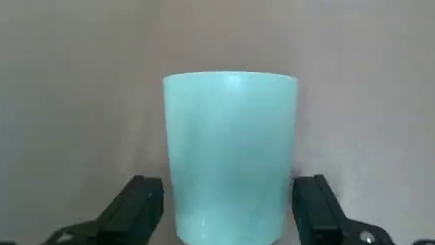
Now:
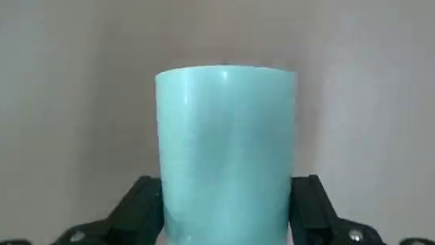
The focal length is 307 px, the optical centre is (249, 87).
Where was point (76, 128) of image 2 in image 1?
out of view
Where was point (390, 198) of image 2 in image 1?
out of view
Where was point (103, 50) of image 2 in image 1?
out of view
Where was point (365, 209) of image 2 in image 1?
out of view
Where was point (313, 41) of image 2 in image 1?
out of view
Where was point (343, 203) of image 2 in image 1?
out of view
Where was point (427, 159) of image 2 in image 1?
out of view
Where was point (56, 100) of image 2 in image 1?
out of view
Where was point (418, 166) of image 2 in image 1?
out of view
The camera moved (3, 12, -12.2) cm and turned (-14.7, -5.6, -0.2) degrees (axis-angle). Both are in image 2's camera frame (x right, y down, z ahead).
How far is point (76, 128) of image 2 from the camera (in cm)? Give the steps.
In image 1: out of view, so can't triangulate
Estimated depth ≈ 35.0 cm
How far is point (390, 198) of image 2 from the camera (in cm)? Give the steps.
In image 1: out of view, so can't triangulate
Estimated depth ≈ 29.9 cm
